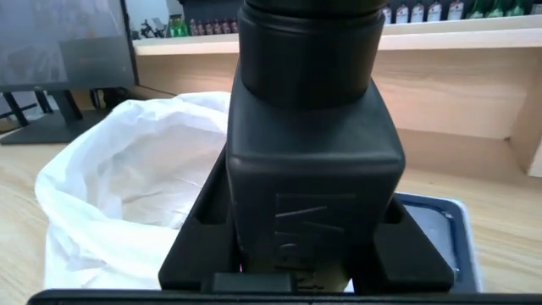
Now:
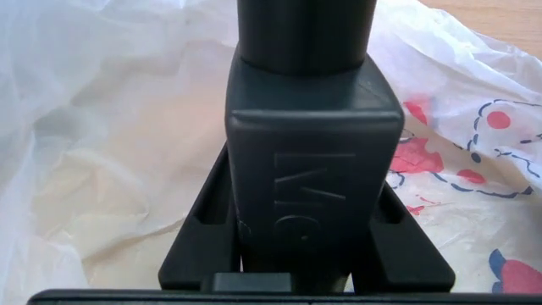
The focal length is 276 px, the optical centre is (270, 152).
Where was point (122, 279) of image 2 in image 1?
[126, 207]
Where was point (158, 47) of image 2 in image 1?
[151, 128]
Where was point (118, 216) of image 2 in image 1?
[130, 187]
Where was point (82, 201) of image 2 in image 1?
[119, 179]
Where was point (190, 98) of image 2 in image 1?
[167, 146]
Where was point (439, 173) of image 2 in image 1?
hidden
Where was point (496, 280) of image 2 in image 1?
hidden
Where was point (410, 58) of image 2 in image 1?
hidden
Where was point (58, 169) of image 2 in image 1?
[113, 166]
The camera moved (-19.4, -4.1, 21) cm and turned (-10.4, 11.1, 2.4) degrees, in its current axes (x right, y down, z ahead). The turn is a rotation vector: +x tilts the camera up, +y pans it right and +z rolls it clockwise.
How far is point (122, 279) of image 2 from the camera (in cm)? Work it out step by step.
In image 1: (126, 207)
Lens distortion: small
Without the rotation = (126, 207) rotated by (10.4, -11.1, -2.4) degrees = (56, 168)
Shift in y = 168 − 279 = -111 px
Pixels from centre = 168 − 152 = 16 px
Depth = (focal length × move down − pixels from centre × move ahead) / shift = (276 × (-4.1) − 16 × 21) / (-111) = (-1131.6 − 336) / (-111) = -1467.6 / (-111) = 13.2 cm
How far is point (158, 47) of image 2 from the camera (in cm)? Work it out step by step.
In image 1: (151, 128)
Lens distortion: small
Without the rotation = (151, 128) rotated by (10.4, -11.1, -2.4) degrees = (73, 77)
Shift in x = 73 − 158 = -85 px
Pixels from centre = 73 − 270 = -197 px
Depth = (focal length × move right − pixels from centre × move ahead) / shift = (276 × (-19.4) − (-197) × 21) / (-85) = (-5354.4 − (-4137)) / (-85) = -1217.4 / (-85) = 14.3 cm
